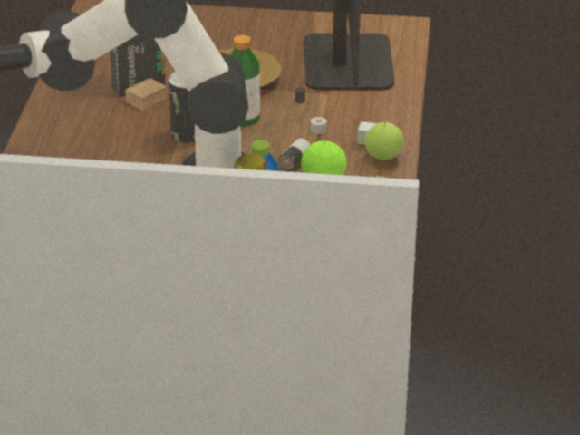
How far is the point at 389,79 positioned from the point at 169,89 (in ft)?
1.525

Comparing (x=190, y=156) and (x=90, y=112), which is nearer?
(x=190, y=156)

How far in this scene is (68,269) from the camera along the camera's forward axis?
267.6cm

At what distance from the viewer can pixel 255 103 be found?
3133mm

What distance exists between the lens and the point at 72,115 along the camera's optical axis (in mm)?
3181

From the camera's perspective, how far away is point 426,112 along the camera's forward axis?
461.2 cm

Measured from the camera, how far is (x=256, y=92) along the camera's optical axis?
10.255 ft

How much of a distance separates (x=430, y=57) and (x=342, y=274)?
2.335m

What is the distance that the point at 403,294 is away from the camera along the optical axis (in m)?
2.635

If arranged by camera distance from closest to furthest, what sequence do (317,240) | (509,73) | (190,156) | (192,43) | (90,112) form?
(317,240)
(192,43)
(190,156)
(90,112)
(509,73)

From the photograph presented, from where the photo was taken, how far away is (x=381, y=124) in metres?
3.037

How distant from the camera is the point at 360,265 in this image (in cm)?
261.3

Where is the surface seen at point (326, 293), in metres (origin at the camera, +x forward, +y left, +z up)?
(2.648, -0.056, -0.116)

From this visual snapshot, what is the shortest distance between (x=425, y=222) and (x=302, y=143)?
3.864 feet

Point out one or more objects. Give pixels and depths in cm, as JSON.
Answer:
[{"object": "battery", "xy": [293, 154], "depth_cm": 300.9}, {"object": "monitor", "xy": [336, 57], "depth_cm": 332.2}]

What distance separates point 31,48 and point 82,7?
0.667m

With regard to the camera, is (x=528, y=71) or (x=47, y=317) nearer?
(x=47, y=317)

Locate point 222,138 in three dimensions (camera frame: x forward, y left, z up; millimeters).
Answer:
(2896, 113, 133)
